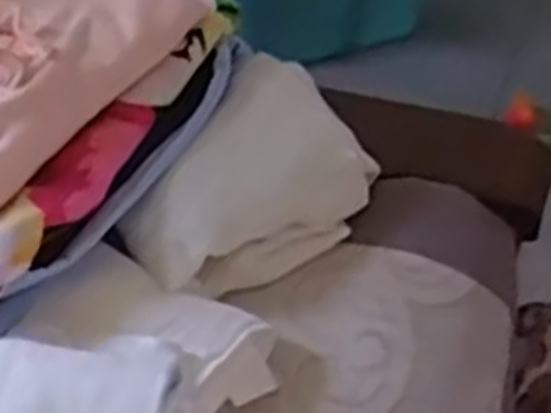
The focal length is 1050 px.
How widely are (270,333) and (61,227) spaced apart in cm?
10.5

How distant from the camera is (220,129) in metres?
0.52

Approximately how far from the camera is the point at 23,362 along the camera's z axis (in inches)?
16.78

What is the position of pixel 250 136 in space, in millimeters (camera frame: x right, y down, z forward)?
(-13, -35, 528)

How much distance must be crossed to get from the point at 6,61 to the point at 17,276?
101 mm

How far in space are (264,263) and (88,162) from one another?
95 millimetres

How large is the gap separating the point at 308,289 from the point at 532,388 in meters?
0.15

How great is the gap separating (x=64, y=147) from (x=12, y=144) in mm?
28

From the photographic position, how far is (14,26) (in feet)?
1.62

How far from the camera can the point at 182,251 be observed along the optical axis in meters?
0.48

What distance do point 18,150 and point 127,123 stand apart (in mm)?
54

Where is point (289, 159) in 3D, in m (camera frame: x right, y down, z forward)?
(0.007, -0.024, 0.538)

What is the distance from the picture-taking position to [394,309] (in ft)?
1.62

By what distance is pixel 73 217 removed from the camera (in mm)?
469

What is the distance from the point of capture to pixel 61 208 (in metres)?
0.47

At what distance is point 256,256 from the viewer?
19.52 inches

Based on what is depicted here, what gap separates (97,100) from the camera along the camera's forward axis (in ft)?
1.60

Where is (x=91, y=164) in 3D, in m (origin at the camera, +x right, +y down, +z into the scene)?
(-0.085, -0.020, 0.484)
